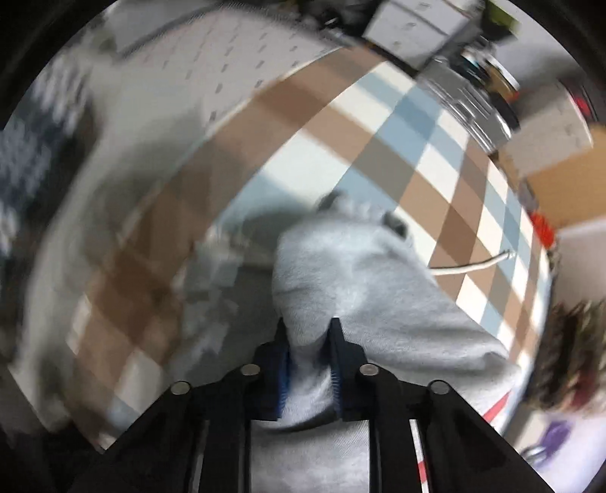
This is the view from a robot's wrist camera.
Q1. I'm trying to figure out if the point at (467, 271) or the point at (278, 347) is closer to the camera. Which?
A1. The point at (278, 347) is closest.

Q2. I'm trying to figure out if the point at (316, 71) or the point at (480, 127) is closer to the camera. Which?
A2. The point at (316, 71) is closest.

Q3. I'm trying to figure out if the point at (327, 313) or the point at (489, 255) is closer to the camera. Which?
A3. The point at (327, 313) is closest.

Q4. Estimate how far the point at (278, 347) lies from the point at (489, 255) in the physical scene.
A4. Close to 34.7 cm.

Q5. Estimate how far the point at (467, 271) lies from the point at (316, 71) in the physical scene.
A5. I get 33.8 cm.

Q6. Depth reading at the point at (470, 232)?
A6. Somewhere near 27.2 cm.

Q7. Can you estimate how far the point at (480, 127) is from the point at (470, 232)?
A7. That's roughly 77.9 cm.

